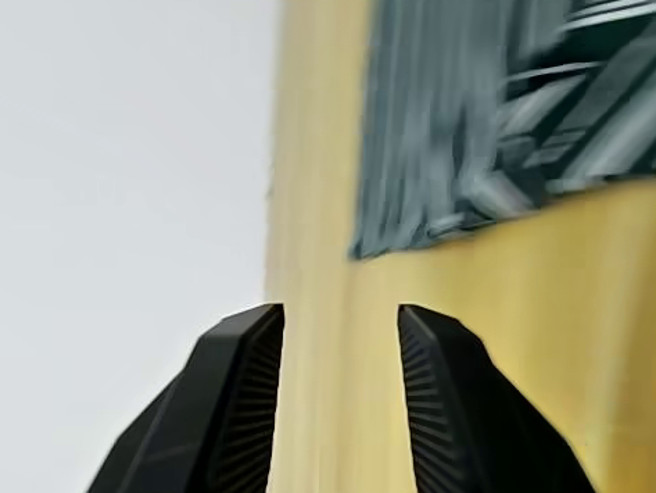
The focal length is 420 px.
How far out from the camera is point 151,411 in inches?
2.36

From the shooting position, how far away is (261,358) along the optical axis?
76mm

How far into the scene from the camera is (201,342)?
72 millimetres

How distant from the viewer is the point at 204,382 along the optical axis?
63mm

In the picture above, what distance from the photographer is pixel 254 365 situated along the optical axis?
72mm
